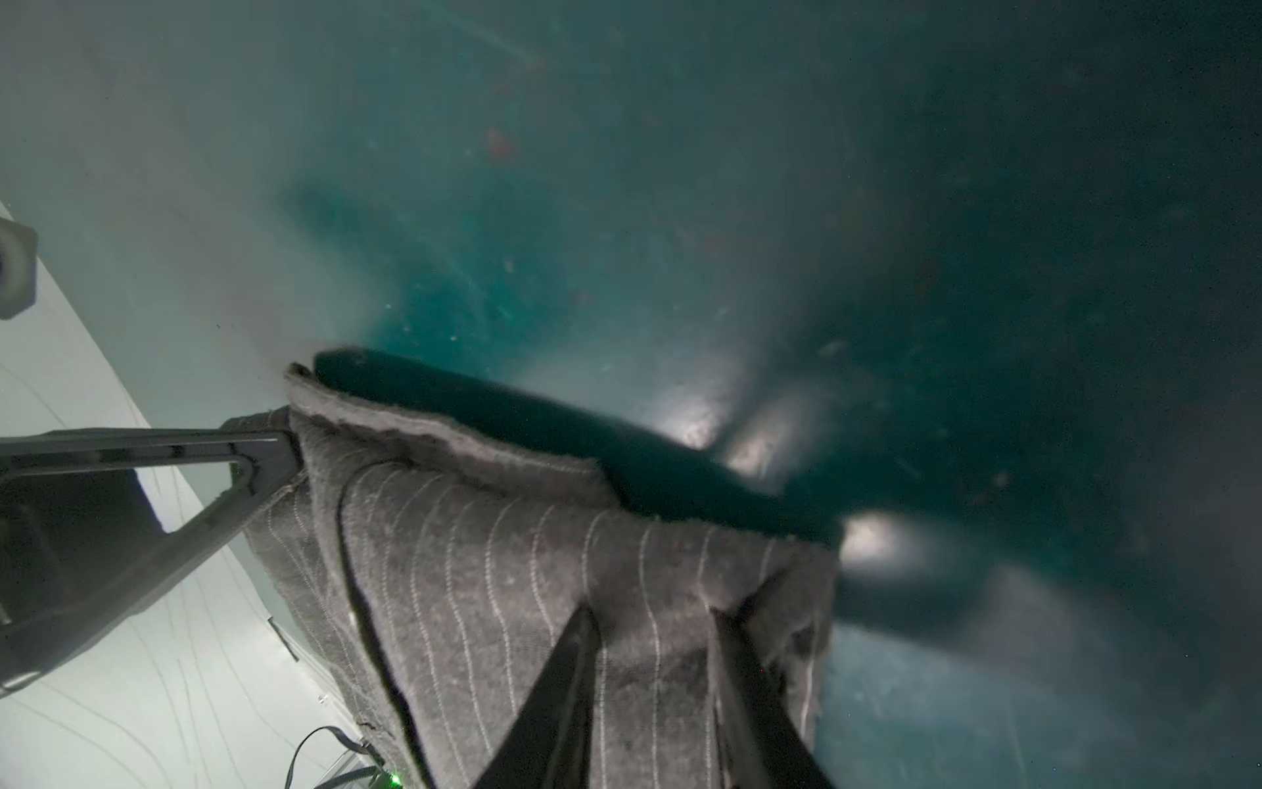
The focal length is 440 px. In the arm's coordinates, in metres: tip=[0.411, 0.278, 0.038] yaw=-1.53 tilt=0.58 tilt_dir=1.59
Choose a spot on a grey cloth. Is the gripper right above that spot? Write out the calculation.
Grey cloth: pixel (457, 535)
Going straight down, the gripper lands at: (637, 634)
Gap right in the image: about -0.051 m
Gap up in the image: about 0.005 m
Image right, in the arm's axes = (cos(yaw), sin(yaw)) = (cos(-1.53), sin(-1.53)) = (0.041, -0.999)
Image up, in the arm's axes = (-sin(yaw), cos(yaw)) = (0.999, 0.041)
Move = gap right * image right + gap up * image up = -0.051 * (0.041, -0.999) + 0.005 * (0.999, 0.041) = (0.003, 0.051) m
Target = tip + move = (0.411, 0.278) + (0.003, 0.051) = (0.414, 0.329) m
Distance to move = sqrt(0.003^2 + 0.051^2) = 0.051 m
Lined up (within 0.02 m)? 0.051 >= 0.02, so no
